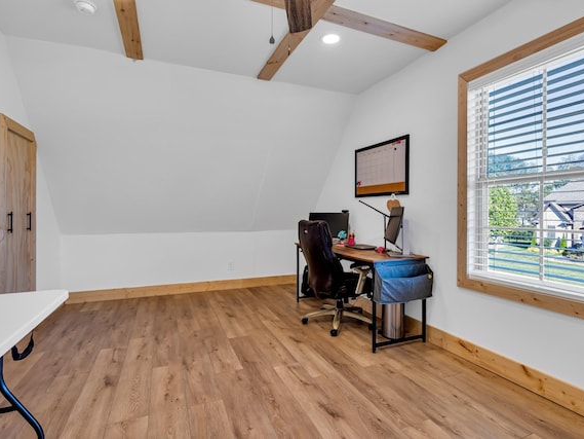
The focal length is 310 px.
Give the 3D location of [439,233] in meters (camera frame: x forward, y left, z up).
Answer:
(2.67, -1.27, -0.12)

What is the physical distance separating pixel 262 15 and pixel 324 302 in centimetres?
307

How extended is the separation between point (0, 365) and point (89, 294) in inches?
122

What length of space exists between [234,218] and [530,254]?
3.42 metres

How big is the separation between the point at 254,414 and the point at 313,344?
38.9 inches

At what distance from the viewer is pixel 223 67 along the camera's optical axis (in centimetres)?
300

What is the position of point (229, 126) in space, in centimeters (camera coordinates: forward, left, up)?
(356, 71, 105)

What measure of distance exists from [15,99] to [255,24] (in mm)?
2230

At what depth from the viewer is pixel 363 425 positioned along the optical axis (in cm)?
166

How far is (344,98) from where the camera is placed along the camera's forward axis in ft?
12.4

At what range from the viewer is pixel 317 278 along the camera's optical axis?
2937 mm

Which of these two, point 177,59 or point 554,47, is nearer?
point 554,47

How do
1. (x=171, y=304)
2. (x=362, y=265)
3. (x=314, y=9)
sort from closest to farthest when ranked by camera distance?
(x=314, y=9), (x=362, y=265), (x=171, y=304)

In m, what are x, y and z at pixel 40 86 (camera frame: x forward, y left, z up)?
(2.82, 2.28, 1.20)

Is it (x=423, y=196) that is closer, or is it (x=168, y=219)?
(x=423, y=196)

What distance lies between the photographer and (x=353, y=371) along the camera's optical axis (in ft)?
7.26

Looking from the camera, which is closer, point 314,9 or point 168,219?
point 314,9

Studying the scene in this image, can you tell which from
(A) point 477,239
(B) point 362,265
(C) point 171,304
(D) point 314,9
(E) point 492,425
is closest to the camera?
(E) point 492,425

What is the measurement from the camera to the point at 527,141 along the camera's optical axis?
2.08 metres

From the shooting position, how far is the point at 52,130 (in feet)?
10.2

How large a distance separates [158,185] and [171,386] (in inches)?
98.3

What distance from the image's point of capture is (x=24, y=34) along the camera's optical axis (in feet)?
8.06

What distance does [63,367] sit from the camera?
227cm
